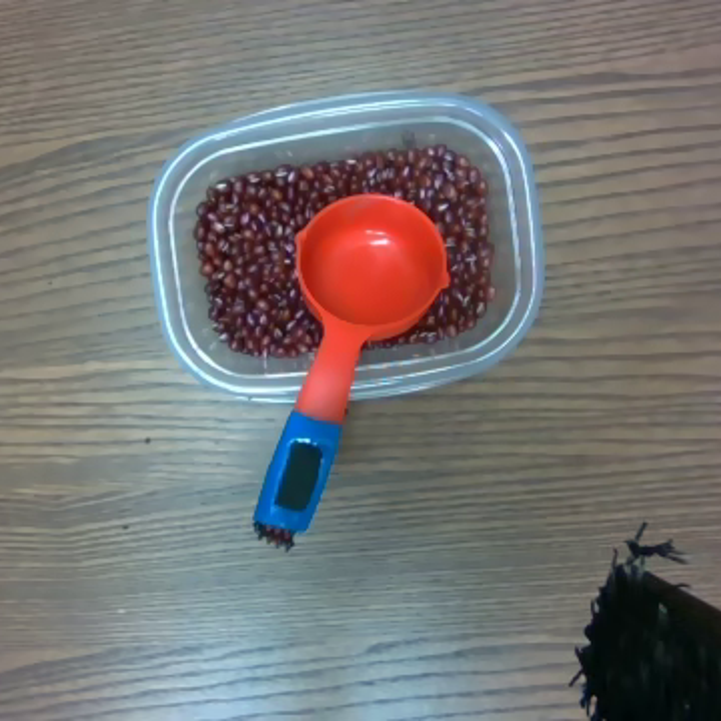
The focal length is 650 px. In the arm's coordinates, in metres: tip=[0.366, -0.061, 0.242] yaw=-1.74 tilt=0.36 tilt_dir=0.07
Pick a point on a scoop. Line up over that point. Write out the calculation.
Scoop: pixel (373, 251)
Going straight down, the gripper lands at: (325, 412)
Offset right in the picture ≈ 0.020 m
Offset up in the picture ≈ 0.066 m
Picture right, in the arm's axes = (cos(yaw), sin(yaw)) = (cos(-1.74), sin(-1.74)) = (-0.168, -0.986)
Picture up, in the arm's axes = (-sin(yaw), cos(yaw)) = (0.986, -0.168)
Move = offset right · picture right + offset up · picture up = 0.020 · (-0.168, -0.986) + 0.066 · (0.986, -0.168) = (0.062, -0.031) m
New position = tip + move = (0.366, -0.061) + (0.062, -0.031) = (0.428, -0.092) m
Distance to move = √(0.062² + (-0.031)²) = 0.069 m
Lined up to begin with (within 0.02 m)? 0.069 ≥ 0.02, so no
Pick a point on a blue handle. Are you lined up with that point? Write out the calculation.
Blue handle: pixel (297, 473)
Going straight down, the gripper lands at: (325, 412)
Offset right in the picture ≈ -0.010 m
Offset up in the picture ≈ -0.023 m
Picture right, in the arm's axes = (cos(yaw), sin(yaw)) = (cos(-1.74), sin(-1.74)) = (-0.168, -0.986)
Picture up, in the arm's axes = (-sin(yaw), cos(yaw)) = (0.986, -0.168)
Move = offset right · picture right + offset up · picture up = -0.010 · (-0.168, -0.986) + (-0.023) · (0.986, -0.168) = (-0.021, 0.014) m
New position = tip + move = (0.366, -0.061) + (-0.021, 0.014) = (0.345, -0.047) m
Distance to move = √((-0.021)² + 0.014²) = 0.025 m
Lined up (within 0.02 m)? 0.025 ≥ 0.02, so no
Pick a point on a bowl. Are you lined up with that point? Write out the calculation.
Bowl: pixel (333, 129)
Going straight down, the gripper lands at: (325, 412)
Offset right in the picture ≈ 0.003 m
Offset up in the picture ≈ 0.115 m
Picture right, in the arm's axes = (cos(yaw), sin(yaw)) = (cos(-1.74), sin(-1.74)) = (-0.168, -0.986)
Picture up, in the arm's axes = (-sin(yaw), cos(yaw)) = (0.986, -0.168)
Move = offset right · picture right + offset up · picture up = 0.003 · (-0.168, -0.986) + 0.115 · (0.986, -0.168) = (0.113, -0.022) m
New position = tip + move = (0.366, -0.061) + (0.113, -0.022) = (0.479, -0.083) m
Distance to move = √(0.113² + (-0.022)²) = 0.115 m
Lined up (within 0.02 m)? 0.115 ≥ 0.02, so no
